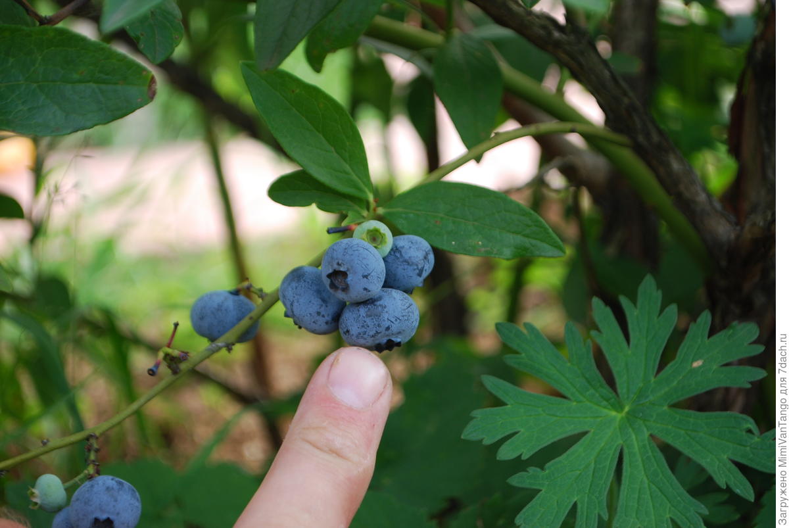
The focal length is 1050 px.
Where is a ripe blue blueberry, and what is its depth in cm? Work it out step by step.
Location: (380, 321)
Opposite edges: (340, 331), (418, 311)
Size in the image = √((418 - 340)² + (331 - 311)²) = 81 px
Physical size ≈ 1.8 cm
Depth = focal length · physical size / size in the image = 1050 · 1.8 / 81 = 23.3 cm
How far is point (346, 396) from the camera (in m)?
0.254
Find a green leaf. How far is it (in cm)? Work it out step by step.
Location: (472, 221)
Opposite edges: (390, 202), (560, 241)
Size in the image = √((560 - 390)² + (241 - 202)²) = 174 px
Physical size ≈ 4.1 cm
Depth = focal length · physical size / size in the image = 1050 · 4.1 / 174 = 24.7 cm
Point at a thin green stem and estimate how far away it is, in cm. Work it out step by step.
Location: (567, 114)
Opposite edges: (377, 16), (709, 256)
Size in the image = √((709 - 377)² + (256 - 16)²) = 410 px
Physical size ≈ 12.4 cm
Depth = focal length · physical size / size in the image = 1050 · 12.4 / 410 = 31.8 cm
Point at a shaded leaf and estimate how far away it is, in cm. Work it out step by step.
Location: (624, 419)
Opposite edges: (466, 429), (774, 431)
Size in the image = √((774 - 466)² + (431 - 429)²) = 308 px
Physical size ≈ 8.1 cm
Depth = focal length · physical size / size in the image = 1050 · 8.1 / 308 = 27.6 cm
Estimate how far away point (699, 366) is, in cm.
28.1
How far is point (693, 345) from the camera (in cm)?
28.4
